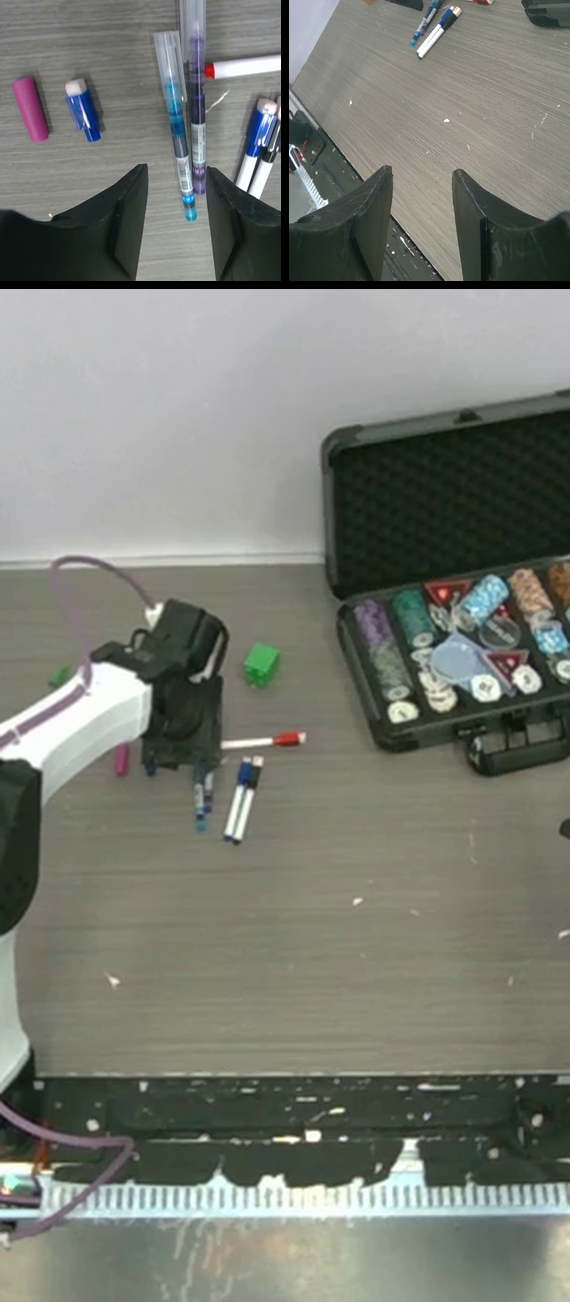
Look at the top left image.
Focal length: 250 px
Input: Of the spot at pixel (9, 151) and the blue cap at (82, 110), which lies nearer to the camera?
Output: blue cap at (82, 110)
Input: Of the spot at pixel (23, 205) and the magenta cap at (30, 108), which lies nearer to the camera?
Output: magenta cap at (30, 108)
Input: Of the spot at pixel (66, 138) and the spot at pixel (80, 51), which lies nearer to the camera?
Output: spot at pixel (80, 51)
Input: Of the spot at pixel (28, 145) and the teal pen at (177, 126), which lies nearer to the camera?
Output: teal pen at (177, 126)
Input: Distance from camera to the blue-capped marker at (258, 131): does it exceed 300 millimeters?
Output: no
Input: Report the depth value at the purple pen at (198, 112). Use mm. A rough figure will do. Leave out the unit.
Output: 159
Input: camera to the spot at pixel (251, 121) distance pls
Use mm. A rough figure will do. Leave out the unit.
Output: 167
